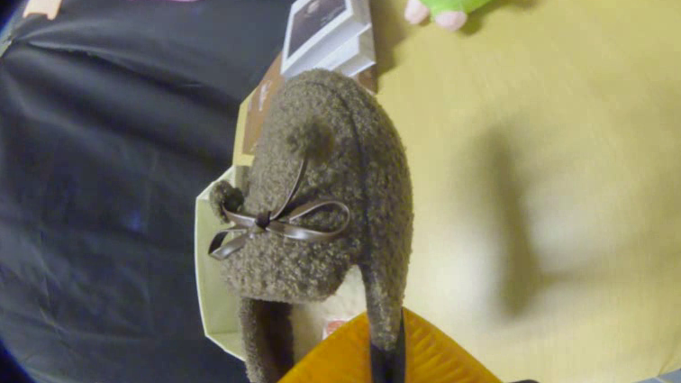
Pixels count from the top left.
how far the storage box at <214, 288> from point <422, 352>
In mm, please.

449 mm.

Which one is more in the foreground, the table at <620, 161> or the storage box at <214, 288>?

The table.

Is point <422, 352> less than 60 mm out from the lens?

No.

